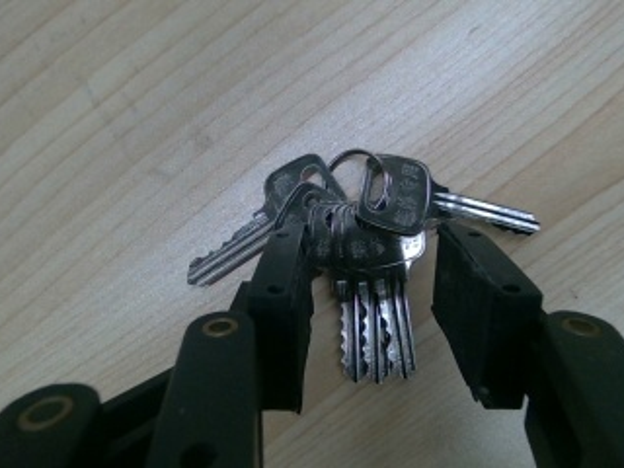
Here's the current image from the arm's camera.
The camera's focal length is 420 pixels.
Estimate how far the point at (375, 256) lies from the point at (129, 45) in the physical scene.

About 9.8 cm

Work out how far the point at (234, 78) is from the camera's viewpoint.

About 12.7 cm

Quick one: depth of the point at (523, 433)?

About 11.7 cm

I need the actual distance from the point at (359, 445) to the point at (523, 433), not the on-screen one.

About 4.7 cm

